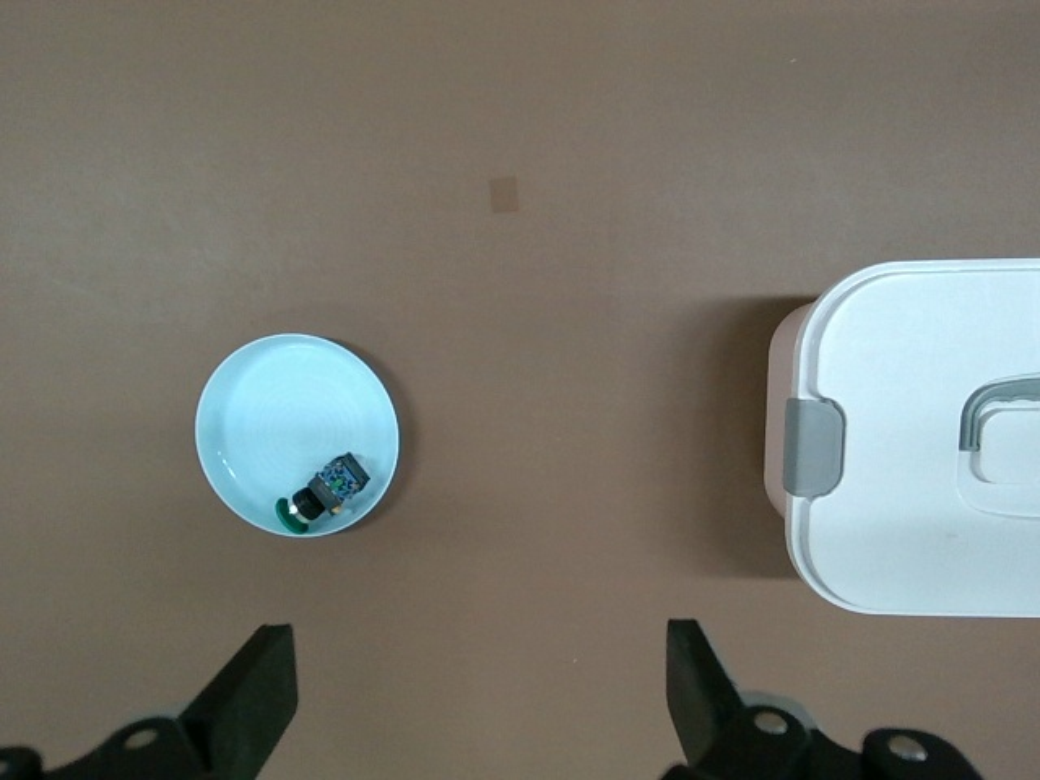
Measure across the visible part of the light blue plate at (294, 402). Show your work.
Real size ≈ 18.4 cm
Edges: (195, 436), (398, 436)
Size in pixels = 398 - 195 = 203 px
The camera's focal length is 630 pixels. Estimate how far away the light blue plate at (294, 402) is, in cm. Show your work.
Depth = focal length · real size / size in pixels = 630 · 18.4 / 203 = 57.1 cm
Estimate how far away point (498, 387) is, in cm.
56.9
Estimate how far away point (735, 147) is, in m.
0.54
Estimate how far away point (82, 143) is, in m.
0.55
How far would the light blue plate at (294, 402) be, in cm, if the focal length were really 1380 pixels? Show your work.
Depth = focal length · real size / size in pixels = 1380 · 18.4 / 203 = 125.1 cm
